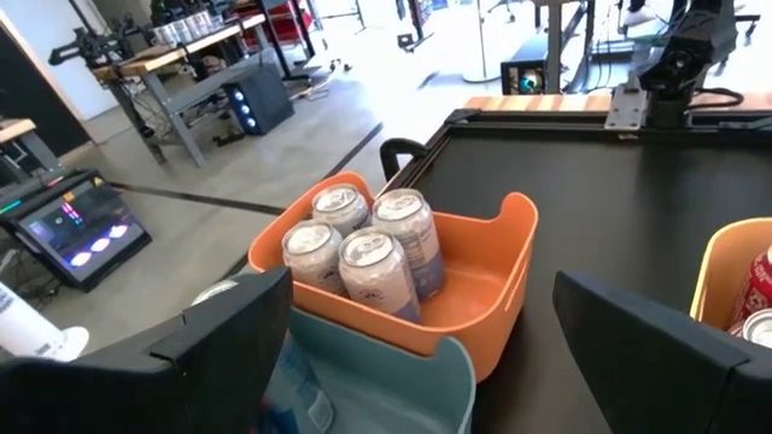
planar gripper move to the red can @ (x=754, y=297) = Right: 24.8 centimeters, down: 8.9 centimeters.
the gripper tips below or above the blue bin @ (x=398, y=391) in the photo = Above.
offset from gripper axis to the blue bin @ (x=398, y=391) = Left: 0.2 centimeters, down: 23.5 centimeters.
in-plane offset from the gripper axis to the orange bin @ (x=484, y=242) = Right: 10.2 centimeters, down: 12.9 centimeters.
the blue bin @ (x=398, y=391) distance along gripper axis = 20.9 centimeters.
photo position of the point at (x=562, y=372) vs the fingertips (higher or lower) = Lower.
